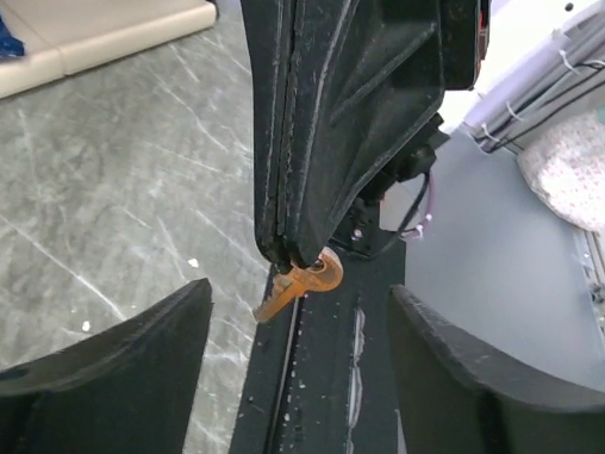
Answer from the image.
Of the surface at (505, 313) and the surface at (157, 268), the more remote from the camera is the surface at (505, 313).
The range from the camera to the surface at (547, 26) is 40 cm.
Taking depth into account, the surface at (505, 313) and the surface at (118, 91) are 54 cm apart.
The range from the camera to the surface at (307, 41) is 10 cm.
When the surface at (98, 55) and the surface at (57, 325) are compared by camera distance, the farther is the surface at (98, 55).
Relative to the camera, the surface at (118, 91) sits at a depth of 49 cm.
